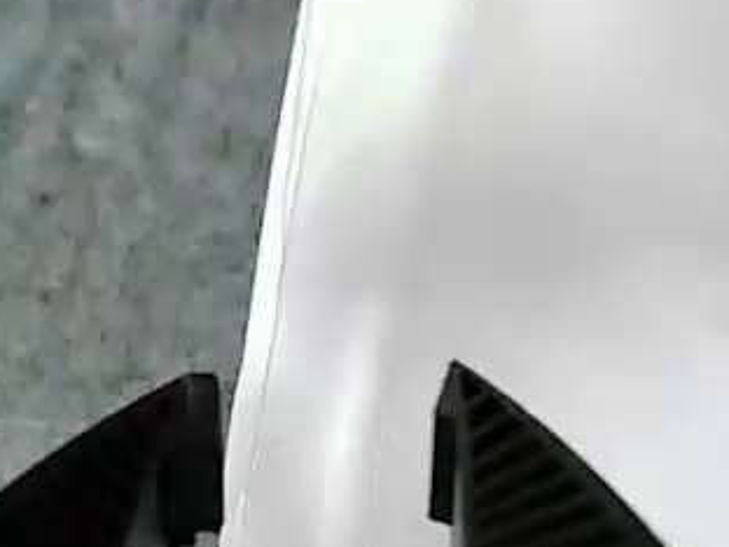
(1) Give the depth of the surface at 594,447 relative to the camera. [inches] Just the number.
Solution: 7.2
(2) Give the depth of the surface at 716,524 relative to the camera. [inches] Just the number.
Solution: 7.5
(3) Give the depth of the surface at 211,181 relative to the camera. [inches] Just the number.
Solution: 6.1
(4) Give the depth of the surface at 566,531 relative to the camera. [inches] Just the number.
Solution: 4.0
